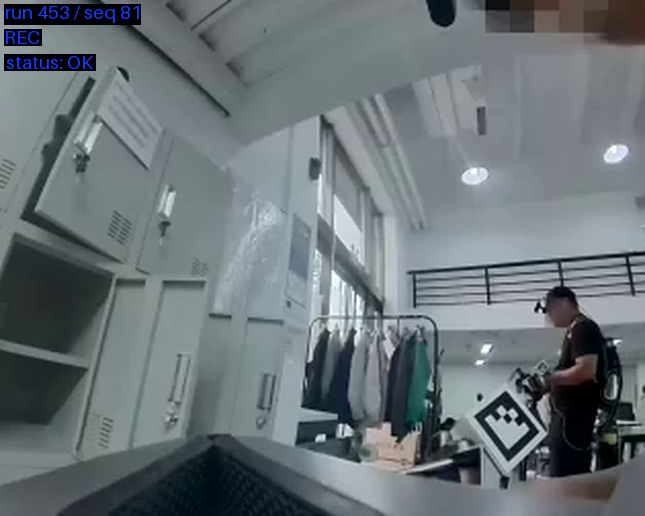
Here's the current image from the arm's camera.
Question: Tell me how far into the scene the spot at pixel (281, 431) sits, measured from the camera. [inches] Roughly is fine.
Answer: 42

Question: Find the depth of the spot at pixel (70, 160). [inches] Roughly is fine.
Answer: 18

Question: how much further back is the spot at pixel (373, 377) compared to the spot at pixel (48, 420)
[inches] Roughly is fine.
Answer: 65

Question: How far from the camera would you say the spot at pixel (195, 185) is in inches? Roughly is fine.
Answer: 35

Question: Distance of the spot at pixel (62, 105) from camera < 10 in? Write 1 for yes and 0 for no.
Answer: 0

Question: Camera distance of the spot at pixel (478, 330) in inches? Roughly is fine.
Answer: 231

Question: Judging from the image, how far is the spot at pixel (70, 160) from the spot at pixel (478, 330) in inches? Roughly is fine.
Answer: 258

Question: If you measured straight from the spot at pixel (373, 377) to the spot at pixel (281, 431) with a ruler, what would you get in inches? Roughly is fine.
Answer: 49

